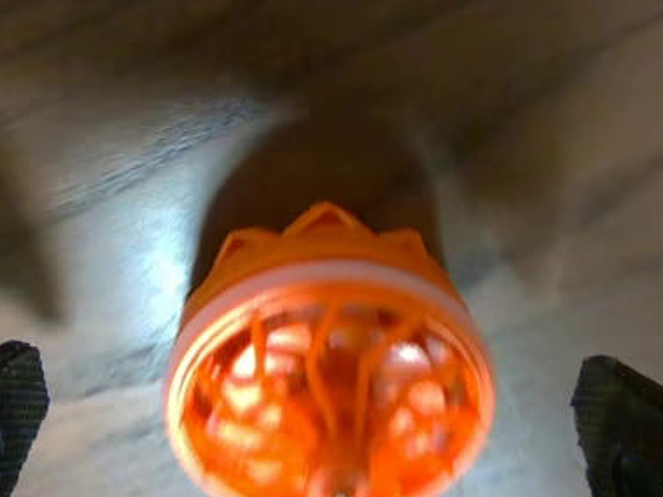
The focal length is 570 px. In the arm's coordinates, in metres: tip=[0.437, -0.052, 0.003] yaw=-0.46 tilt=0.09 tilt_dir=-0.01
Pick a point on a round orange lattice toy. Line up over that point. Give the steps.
Round orange lattice toy: at (331, 387)
Spot straight below the gripper: (303, 395)
Error right in the image ≈ 0.003 m
Error up in the image ≈ 0.012 m
Image right, in the arm's axes = (cos(yaw), sin(yaw)) = (cos(-0.46), sin(-0.46)) = (0.896, -0.444)
Image up, in the arm's axes = (-sin(yaw), cos(yaw)) = (0.444, 0.896)
Move = error right × image right + error up × image up = 0.003 × (0.896, -0.444) + 0.012 × (0.444, 0.896) = (0.008, 0.009) m
New position = tip + move = (0.437, -0.052) + (0.008, 0.009) = (0.445, -0.043) m
Distance to move = √(0.008² + 0.009²) = 0.012 m
Lined up to begin with (within 0.02 m)? 0.012 < 0.02, so yes
